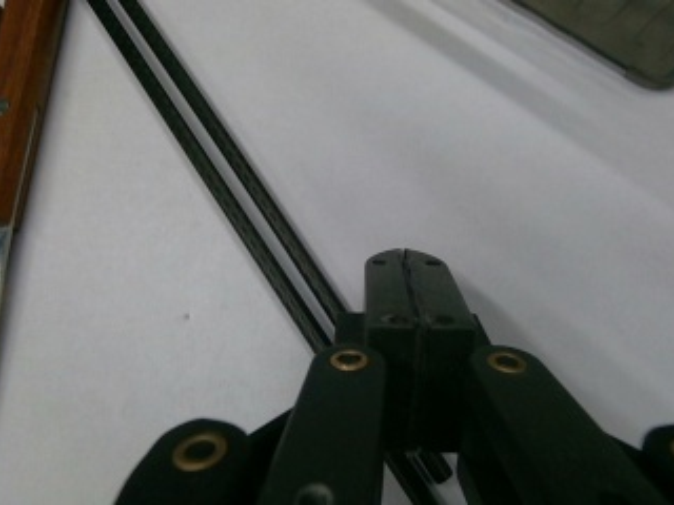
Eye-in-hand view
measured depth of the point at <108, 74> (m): 0.151
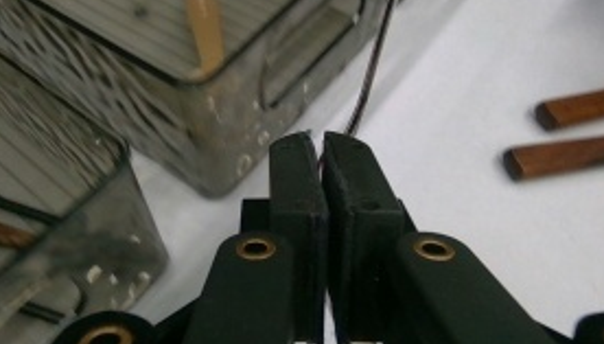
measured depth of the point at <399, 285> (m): 0.072
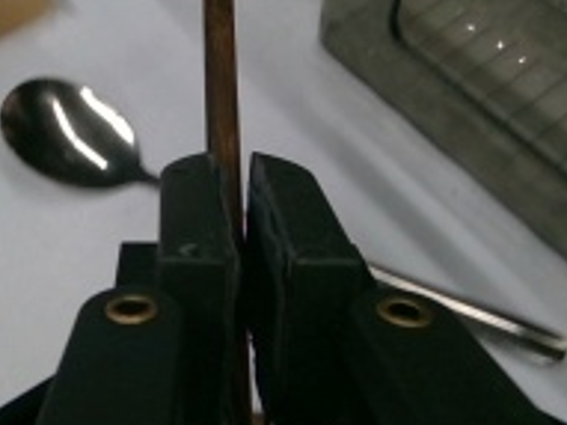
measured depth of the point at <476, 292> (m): 0.201
